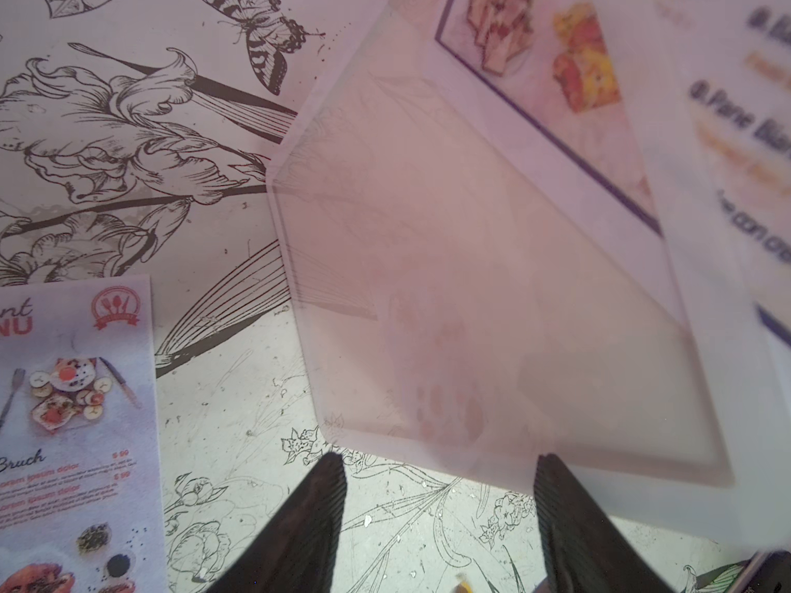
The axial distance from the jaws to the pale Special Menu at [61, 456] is 5.3 cm.
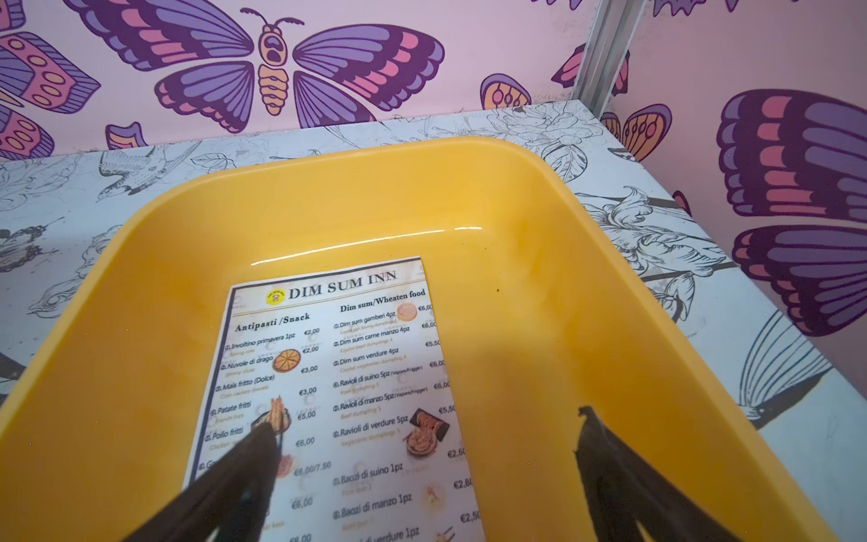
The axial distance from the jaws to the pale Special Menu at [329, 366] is 7.8 cm.
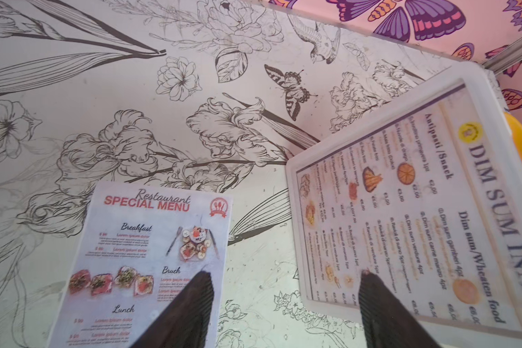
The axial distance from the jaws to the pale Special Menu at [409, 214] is 7.7 cm.
